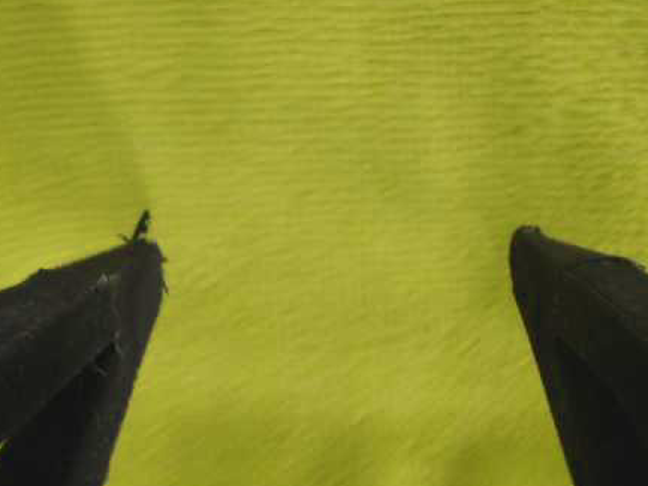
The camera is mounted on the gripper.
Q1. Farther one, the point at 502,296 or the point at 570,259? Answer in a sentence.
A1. The point at 502,296 sits farther back.

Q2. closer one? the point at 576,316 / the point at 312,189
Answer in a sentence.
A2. The closer one is the point at 576,316.

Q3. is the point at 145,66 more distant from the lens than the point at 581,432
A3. Yes.

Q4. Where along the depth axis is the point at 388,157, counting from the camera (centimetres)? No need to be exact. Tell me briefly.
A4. Estimated at 18 centimeters.

